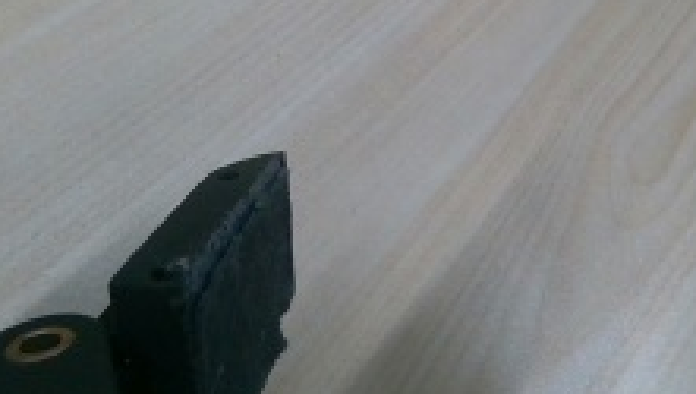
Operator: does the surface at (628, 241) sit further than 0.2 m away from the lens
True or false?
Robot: False.
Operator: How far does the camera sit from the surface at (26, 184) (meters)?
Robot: 0.125
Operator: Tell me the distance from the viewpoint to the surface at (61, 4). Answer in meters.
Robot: 0.142
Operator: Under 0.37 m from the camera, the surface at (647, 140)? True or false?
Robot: True.
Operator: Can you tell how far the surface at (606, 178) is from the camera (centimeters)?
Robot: 15.3
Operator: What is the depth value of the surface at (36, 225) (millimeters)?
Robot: 122
